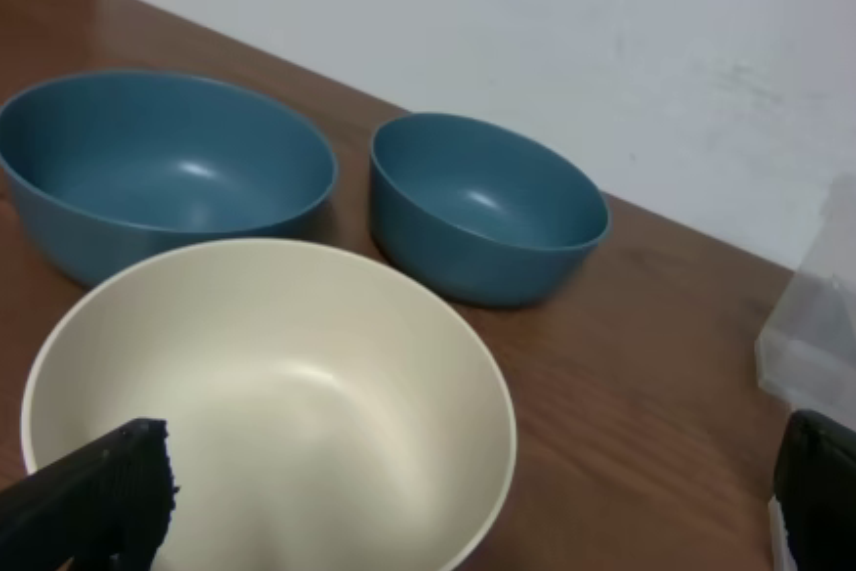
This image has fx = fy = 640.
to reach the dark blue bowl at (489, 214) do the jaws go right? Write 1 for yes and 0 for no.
1
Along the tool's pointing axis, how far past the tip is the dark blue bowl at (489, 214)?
0.38 metres.
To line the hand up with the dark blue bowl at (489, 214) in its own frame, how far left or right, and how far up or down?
0.02 metres to the right; 0.14 metres down.
